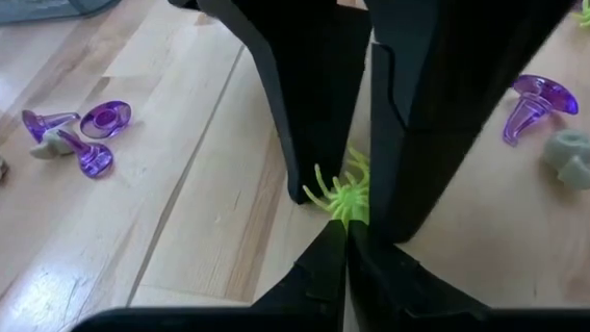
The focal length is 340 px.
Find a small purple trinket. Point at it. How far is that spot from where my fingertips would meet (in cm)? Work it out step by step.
Where the fingertips would meet: at (348, 236), depth ≈ 11.0 cm
Small purple trinket: at (107, 118), depth ≈ 16.1 cm
Forward = object depth - fingertip depth = 16.1 - 11.0 = 5.1 cm
Right of the fingertips ≈ -11.1 cm
Down from the fingertips ≈ -4.8 cm
Distance = √(forward² + right² + down²) = √(5.1² + (-11.1)² + (-4.8)²) = 13.1 cm
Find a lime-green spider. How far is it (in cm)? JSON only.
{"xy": [348, 206], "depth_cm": 11.4}
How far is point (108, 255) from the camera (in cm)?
12.7
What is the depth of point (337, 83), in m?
0.121
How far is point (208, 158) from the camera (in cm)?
14.3
